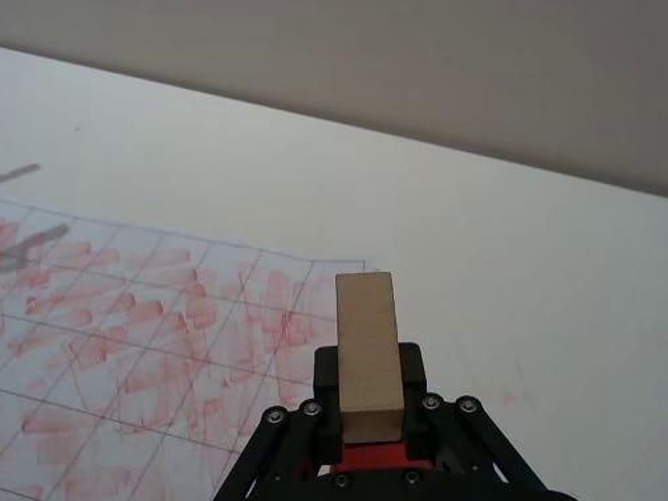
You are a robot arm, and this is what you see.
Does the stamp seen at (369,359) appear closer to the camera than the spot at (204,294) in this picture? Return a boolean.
true

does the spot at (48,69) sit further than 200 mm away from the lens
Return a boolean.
true

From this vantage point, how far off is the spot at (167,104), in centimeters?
It's 41.2 cm away.

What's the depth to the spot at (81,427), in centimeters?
Roughly 25.1 cm.

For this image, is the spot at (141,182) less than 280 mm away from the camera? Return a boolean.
false

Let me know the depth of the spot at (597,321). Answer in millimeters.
The depth is 265 mm.

